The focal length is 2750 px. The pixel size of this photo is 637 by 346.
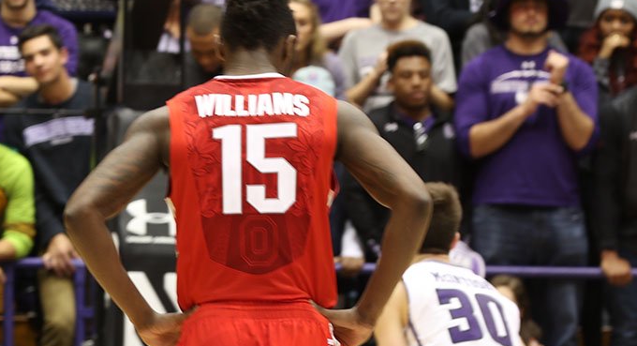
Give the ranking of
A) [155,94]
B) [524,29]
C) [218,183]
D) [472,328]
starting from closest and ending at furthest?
[218,183]
[472,328]
[155,94]
[524,29]

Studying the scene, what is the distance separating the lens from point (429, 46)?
19519mm

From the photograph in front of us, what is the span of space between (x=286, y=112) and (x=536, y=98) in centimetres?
906

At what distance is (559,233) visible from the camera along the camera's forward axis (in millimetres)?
18172

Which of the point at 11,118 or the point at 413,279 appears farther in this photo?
the point at 11,118

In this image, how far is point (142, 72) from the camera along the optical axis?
15.7 metres

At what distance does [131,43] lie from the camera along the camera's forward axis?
51.7ft

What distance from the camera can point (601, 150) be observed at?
61.4 ft

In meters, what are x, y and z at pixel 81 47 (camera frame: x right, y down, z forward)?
(-1.93, -1.02, 22.40)

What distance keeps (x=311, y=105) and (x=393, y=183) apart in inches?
14.7

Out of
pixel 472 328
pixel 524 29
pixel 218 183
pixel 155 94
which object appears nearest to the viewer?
pixel 218 183

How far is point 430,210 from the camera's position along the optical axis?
29.4 feet

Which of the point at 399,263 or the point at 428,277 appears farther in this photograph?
the point at 428,277

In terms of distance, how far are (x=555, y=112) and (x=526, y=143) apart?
295 millimetres

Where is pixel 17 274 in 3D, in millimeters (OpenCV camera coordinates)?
(-2032, 683, 18534)

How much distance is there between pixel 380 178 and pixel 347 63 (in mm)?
10761

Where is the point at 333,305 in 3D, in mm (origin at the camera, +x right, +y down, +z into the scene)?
(48, 440, 9159)

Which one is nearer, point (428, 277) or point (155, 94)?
point (428, 277)

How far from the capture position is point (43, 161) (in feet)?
62.2

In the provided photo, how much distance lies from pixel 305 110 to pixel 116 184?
660 millimetres

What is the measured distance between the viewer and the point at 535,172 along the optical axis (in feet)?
59.8

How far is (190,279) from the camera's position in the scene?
29.3 feet

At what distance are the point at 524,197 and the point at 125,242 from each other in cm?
361
